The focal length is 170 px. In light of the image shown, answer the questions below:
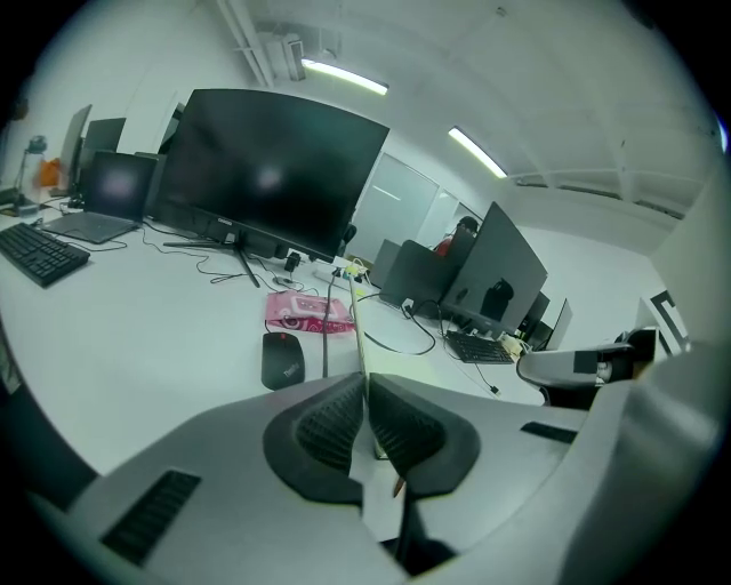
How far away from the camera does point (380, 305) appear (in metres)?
0.628

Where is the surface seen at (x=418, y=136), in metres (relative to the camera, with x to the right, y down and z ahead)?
(1.020, -2.876, 2.588)

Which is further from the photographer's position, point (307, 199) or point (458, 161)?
point (458, 161)

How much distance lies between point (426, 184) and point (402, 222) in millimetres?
909

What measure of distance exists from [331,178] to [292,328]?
0.340m

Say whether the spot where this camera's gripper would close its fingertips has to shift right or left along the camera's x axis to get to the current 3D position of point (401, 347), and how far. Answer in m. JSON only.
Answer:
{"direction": "right", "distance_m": 0.082}

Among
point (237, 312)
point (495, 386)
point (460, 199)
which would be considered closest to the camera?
point (237, 312)

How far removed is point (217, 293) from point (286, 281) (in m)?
0.198

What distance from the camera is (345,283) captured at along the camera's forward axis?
2.083ft

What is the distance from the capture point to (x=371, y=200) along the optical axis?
2926mm

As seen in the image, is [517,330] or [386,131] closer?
[386,131]

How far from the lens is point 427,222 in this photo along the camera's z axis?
127.49 inches

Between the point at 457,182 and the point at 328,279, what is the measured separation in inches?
151.10

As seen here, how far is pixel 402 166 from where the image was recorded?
2.785 metres

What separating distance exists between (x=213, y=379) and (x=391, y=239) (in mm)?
3320

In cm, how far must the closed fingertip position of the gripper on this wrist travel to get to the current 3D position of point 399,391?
3.1

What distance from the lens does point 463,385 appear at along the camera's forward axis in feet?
1.149

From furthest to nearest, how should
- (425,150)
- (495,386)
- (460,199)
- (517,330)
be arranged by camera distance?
(460,199), (425,150), (517,330), (495,386)

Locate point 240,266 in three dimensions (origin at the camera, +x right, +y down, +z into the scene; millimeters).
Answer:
(-343, -60, 419)

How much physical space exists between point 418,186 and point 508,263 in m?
3.092

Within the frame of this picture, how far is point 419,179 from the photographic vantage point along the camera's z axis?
2.924 meters

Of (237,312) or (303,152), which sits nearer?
(237,312)

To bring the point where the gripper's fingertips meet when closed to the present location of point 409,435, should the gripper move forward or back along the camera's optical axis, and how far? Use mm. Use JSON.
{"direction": "back", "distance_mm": 42}

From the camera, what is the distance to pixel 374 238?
3.166 meters

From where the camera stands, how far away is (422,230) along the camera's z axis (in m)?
3.270

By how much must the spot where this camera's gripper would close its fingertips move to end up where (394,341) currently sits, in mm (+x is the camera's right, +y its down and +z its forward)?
(68, 81, 318)

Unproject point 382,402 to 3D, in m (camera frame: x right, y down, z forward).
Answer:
(0.010, 0.066, 0.090)
